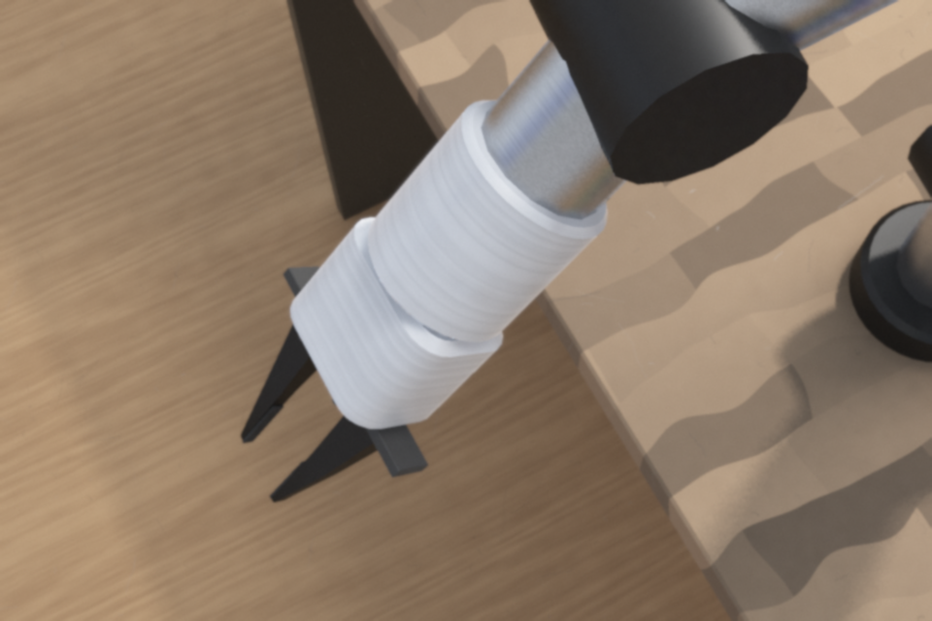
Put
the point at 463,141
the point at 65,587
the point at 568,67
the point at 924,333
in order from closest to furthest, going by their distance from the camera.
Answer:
the point at 568,67, the point at 463,141, the point at 924,333, the point at 65,587

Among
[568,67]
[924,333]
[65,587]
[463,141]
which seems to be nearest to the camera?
[568,67]

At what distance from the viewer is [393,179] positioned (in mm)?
1456

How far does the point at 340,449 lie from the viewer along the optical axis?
560mm

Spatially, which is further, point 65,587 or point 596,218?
point 65,587

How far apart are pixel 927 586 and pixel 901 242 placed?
20.3cm

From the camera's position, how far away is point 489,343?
52.1cm

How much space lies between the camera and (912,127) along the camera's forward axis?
0.824 m

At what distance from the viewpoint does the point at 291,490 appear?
1.929 feet

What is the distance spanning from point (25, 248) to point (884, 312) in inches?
41.99

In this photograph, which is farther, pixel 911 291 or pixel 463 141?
pixel 911 291

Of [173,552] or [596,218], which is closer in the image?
[596,218]

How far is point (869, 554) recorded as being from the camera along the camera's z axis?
2.350 ft

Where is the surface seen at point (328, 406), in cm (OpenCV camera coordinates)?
(-15.3, 10.7, 139.4)

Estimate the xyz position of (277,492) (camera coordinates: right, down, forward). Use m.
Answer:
(-0.090, 0.087, 0.596)

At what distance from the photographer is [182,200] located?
4.914 ft

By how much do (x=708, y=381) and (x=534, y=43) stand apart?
0.265 m

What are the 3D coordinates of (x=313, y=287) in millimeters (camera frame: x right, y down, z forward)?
(-65, -10, 534)

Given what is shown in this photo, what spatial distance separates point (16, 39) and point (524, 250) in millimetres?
1312

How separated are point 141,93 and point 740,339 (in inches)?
39.99

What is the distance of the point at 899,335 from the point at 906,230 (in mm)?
66

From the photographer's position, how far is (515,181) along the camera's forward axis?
459mm

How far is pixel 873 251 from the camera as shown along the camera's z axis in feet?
2.464
